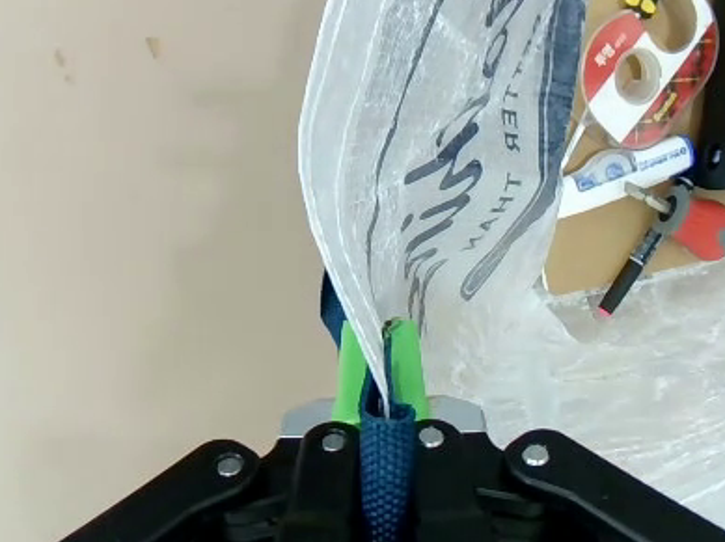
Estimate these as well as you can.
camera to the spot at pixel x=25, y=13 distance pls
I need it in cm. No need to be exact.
About 35 cm
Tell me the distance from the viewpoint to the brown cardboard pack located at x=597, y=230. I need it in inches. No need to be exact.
About 14 in
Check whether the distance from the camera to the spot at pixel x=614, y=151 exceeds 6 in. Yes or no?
Yes
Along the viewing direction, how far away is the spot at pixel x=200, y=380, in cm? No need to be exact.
About 39 cm
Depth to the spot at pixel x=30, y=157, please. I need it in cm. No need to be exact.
About 37 cm
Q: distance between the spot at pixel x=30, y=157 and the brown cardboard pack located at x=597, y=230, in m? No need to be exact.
About 0.33 m
